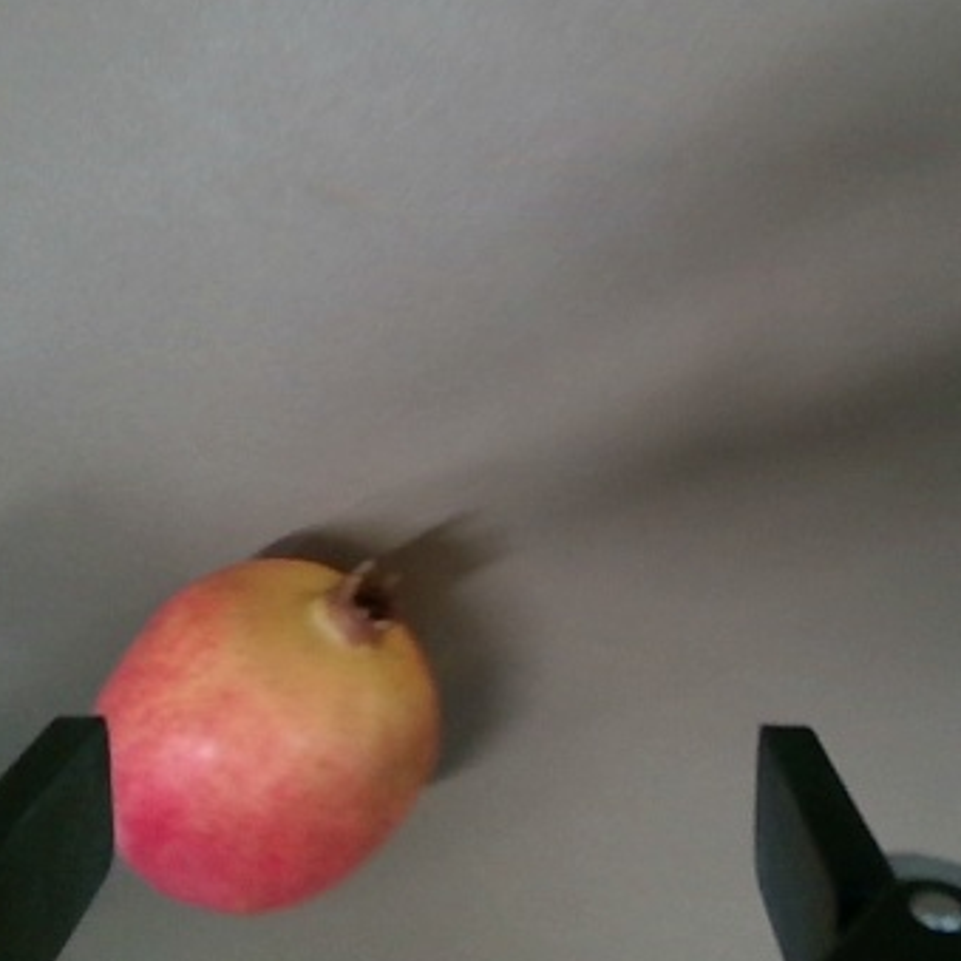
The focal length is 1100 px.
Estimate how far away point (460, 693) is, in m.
0.285
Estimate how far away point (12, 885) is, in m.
0.120
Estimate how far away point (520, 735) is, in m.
0.285
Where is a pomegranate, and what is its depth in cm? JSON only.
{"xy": [279, 732], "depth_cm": 23.3}
